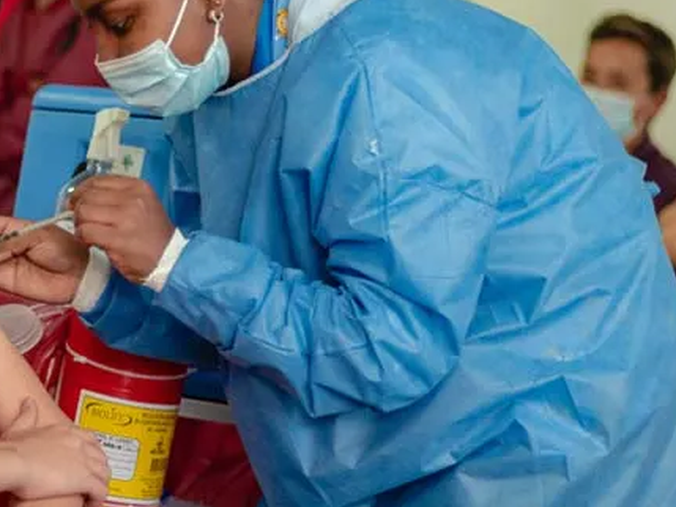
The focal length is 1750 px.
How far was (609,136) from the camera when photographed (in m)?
2.12

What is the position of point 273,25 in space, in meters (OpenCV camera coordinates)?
(-0.08, -0.26, 2.03)

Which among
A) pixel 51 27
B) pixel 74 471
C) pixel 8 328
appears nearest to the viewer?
pixel 74 471

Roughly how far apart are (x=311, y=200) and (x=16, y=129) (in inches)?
69.6

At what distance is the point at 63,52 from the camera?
3540mm

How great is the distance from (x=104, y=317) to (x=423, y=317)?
42cm

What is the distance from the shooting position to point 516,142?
1.96m

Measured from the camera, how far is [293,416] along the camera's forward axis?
1.94 meters

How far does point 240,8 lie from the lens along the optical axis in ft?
6.63

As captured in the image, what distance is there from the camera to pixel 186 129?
219 centimetres

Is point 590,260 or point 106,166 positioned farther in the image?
point 106,166

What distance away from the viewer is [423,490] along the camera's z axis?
1962 mm

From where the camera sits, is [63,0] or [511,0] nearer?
[63,0]

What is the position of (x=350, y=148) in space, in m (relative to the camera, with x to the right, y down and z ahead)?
(0.01, -0.11, 1.86)

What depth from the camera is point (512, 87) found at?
1969 mm

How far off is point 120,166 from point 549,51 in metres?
0.62

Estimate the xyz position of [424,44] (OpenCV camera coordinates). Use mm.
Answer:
(95, -229, 1923)

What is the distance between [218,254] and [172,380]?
31cm

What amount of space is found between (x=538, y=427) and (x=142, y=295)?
1.62 feet

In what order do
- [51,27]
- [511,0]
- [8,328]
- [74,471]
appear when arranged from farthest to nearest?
[511,0], [51,27], [8,328], [74,471]

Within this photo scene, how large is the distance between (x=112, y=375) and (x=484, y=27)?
1.98 ft

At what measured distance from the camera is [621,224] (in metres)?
2.04

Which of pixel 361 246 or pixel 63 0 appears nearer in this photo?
pixel 361 246
